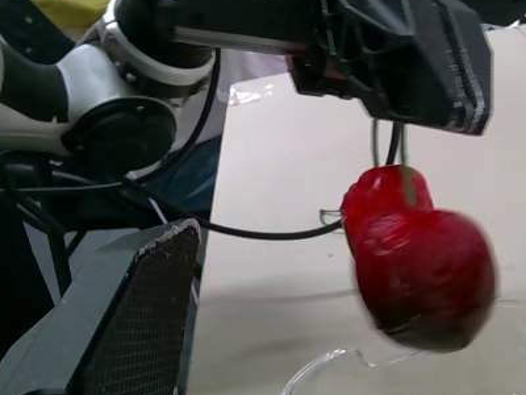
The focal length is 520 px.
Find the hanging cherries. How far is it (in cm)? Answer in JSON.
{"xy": [420, 269], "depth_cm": 9.3}
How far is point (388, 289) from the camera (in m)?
0.094
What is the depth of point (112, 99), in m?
0.294
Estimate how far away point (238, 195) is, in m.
0.499
